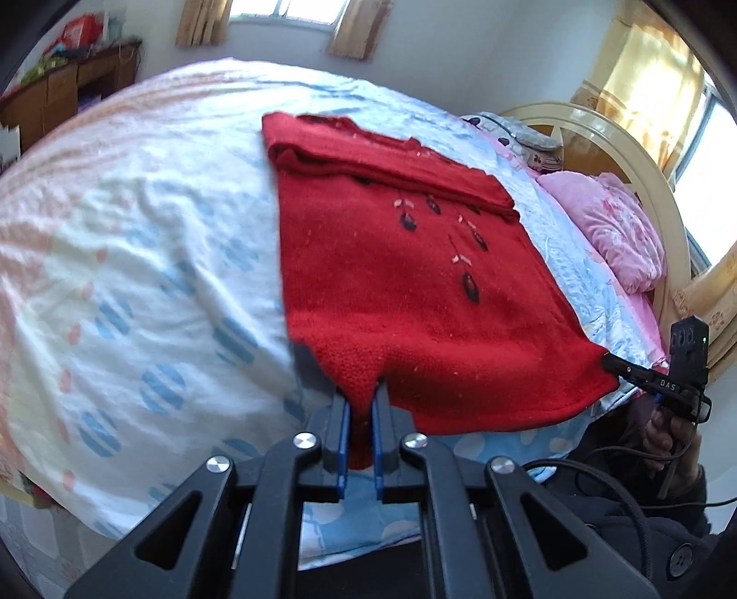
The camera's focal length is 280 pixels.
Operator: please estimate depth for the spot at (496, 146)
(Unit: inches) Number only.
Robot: 37.0
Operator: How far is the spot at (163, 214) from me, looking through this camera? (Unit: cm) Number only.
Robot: 17.4
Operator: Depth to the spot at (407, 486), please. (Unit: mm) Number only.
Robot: 66
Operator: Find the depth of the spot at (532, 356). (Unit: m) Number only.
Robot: 0.235
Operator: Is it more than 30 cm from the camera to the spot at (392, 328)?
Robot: No
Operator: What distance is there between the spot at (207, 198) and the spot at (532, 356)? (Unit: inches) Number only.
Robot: 13.0
